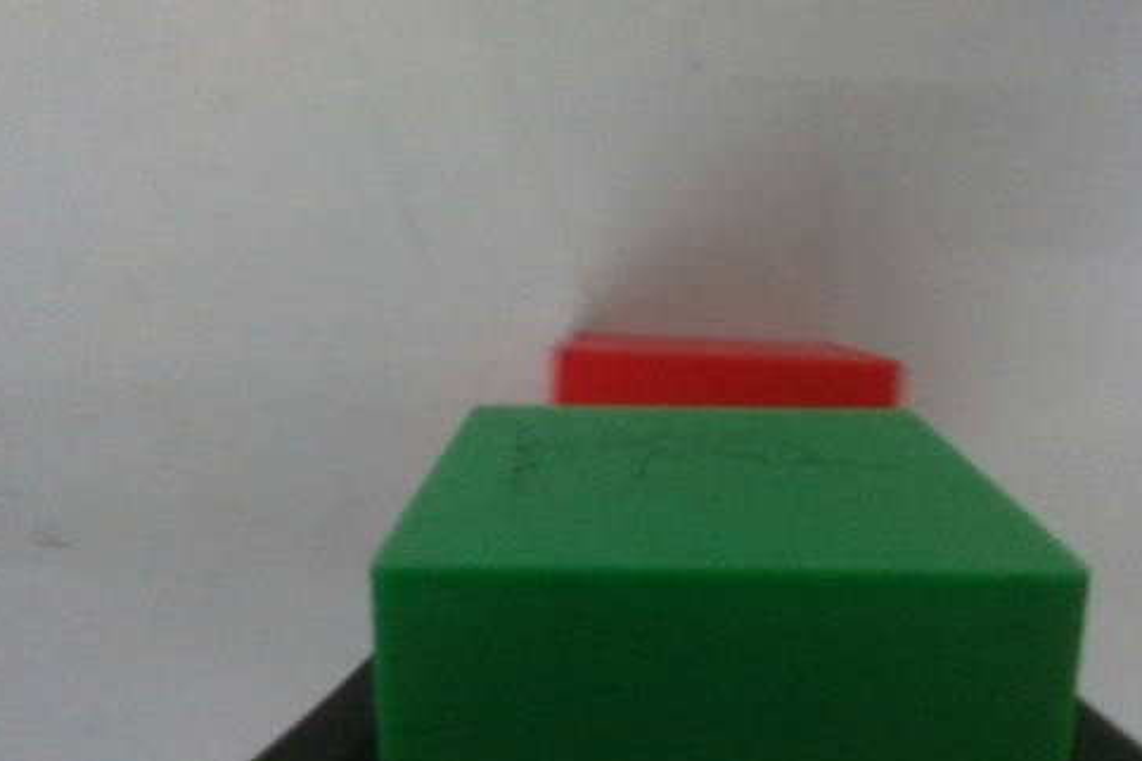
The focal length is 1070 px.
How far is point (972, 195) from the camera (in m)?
0.198
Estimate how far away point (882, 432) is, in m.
0.122
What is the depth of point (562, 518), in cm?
8.9
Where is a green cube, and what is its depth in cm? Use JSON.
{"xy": [733, 612], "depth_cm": 7.8}
